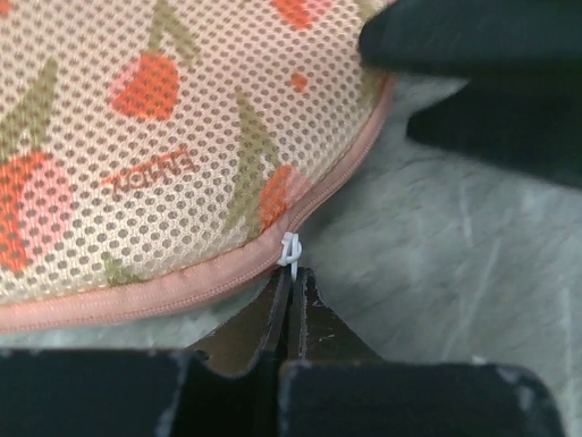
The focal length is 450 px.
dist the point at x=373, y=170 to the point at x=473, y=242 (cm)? 5.4 centimetres or so.
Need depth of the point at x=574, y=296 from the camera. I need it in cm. Roughly 19.5 centimetres from the viewpoint.
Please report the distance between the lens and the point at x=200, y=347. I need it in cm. Roughly 8.1 centimetres from the viewpoint.
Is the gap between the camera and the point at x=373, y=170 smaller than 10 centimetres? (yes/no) No.
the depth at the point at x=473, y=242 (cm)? 19.0 centimetres, roughly.
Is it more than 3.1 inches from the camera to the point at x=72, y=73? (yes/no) Yes.
